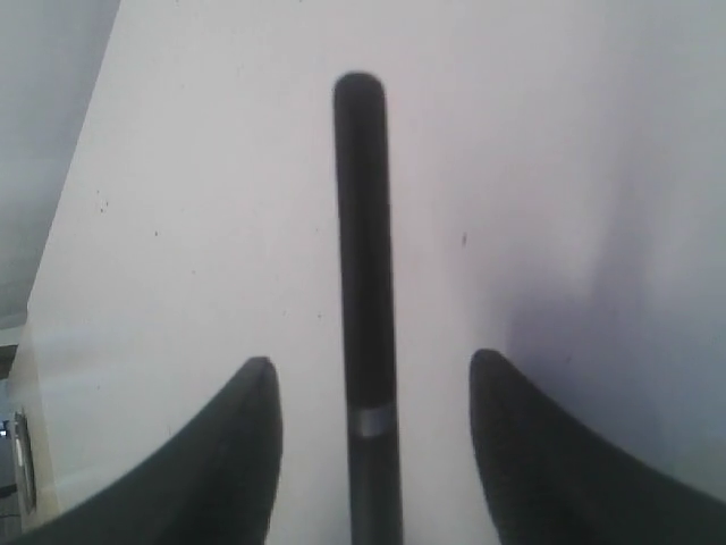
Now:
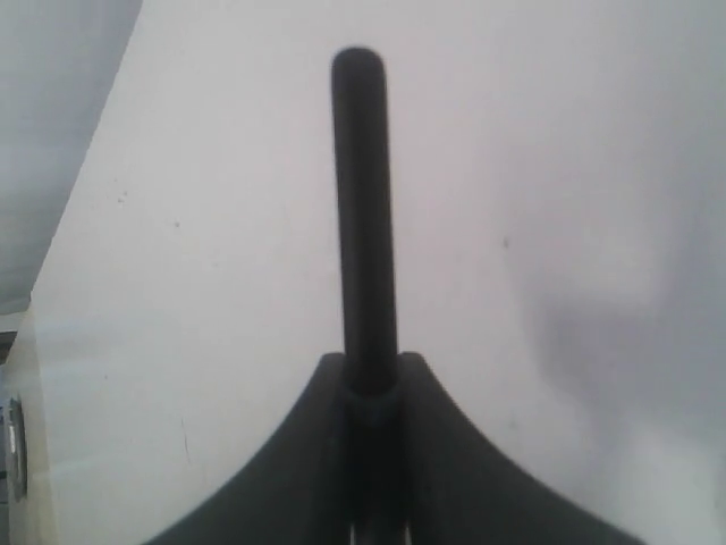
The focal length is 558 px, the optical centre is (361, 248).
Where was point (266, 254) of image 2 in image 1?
[237, 258]
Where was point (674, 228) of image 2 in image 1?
[619, 214]
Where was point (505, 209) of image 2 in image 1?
[457, 201]
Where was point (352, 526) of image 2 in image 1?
moved
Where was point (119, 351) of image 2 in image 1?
[110, 361]
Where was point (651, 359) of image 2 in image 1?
[604, 351]
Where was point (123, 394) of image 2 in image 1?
[115, 404]
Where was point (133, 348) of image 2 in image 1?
[122, 357]
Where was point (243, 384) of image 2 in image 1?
hidden
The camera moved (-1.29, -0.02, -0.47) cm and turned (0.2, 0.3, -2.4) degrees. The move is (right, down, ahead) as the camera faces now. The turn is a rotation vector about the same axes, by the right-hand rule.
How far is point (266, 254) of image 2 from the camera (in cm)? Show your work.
In image 1: (237, 258)
Lens distortion: small
Corrected for the turn = (237, 258) rotated by (-0.2, -0.3, 2.4) degrees = (234, 255)
Parallax in x = 234 - 266 = -32 px
Pixels from centre = 234 - 361 = -127 px
Depth = (focal length * move right - pixels from centre * move ahead) / parallax = (558 * (-1.29) - (-127) * (-0.47)) / (-32) = (-719.82 - 59.69) / (-32) = -779.51 / (-32) = 24.4 cm
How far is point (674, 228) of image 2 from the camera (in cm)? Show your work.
In image 1: (619, 214)
Lens distortion: small
Corrected for the turn = (619, 214) rotated by (-0.2, -0.3, 2.4) degrees = (617, 227)
Parallax in x = 617 - 674 = -57 px
Pixels from centre = 617 - 361 = 256 px
Depth = (focal length * move right - pixels from centre * move ahead) / parallax = (558 * (-1.29) - 256 * (-0.47)) / (-57) = (-719.82 - (-120.32)) / (-57) = -599.5 / (-57) = 10.5 cm
